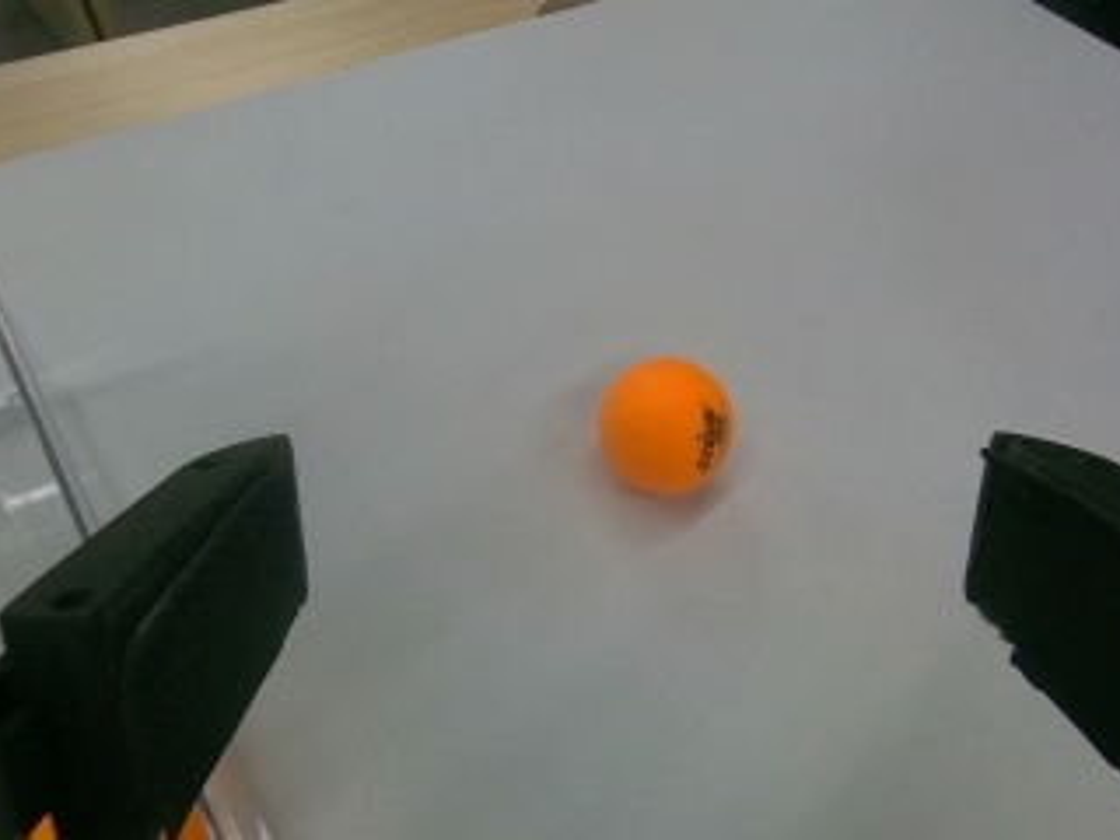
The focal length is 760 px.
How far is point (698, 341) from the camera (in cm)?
27.4
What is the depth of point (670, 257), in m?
0.297
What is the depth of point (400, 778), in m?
0.183
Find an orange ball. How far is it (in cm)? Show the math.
Pixel: (666, 418)
Opposite edges: (600, 427), (733, 427)
Apparent size = 733 − 600 = 133 px
True size ≈ 3.7 cm
Distance = focal length × true size / apparent size = 760 × 3.7 / 133 = 21.1 cm
